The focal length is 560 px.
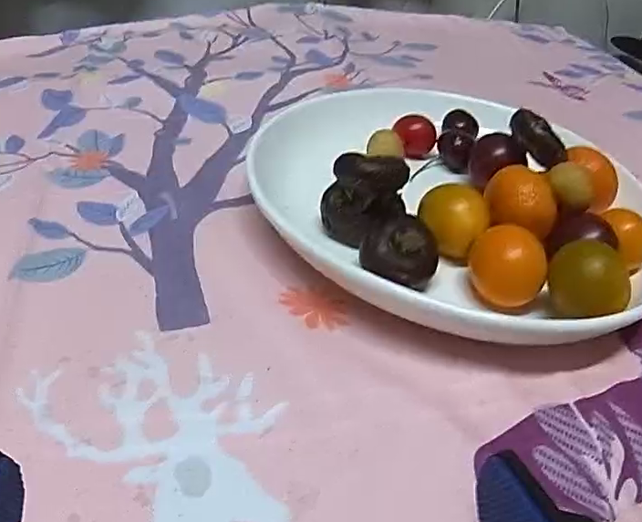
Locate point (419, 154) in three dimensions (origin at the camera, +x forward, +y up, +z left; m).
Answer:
(0.374, 0.072, -0.067)

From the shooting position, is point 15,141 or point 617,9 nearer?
point 15,141

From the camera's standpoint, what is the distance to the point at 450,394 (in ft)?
0.738

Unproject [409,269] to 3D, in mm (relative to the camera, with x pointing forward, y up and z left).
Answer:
(251, -4, -40)

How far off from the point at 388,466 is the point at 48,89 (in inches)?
17.04

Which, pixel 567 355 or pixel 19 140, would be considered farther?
pixel 19 140

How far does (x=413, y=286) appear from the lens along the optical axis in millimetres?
254

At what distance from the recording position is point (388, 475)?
0.194 m

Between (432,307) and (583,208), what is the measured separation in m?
0.120

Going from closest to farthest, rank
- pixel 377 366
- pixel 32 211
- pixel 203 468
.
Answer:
pixel 203 468
pixel 377 366
pixel 32 211

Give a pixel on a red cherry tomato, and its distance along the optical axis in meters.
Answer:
(414, 133), 0.368 meters

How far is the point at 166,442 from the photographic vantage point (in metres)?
0.197

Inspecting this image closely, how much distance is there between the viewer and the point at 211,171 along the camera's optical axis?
348 mm

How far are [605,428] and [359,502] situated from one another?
116mm

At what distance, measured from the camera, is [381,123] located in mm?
396

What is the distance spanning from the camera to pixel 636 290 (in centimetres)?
26.8

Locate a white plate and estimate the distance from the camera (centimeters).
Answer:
[294, 177], 33.0 centimeters

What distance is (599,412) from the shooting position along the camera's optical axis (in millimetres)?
221

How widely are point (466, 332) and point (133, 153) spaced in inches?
10.01
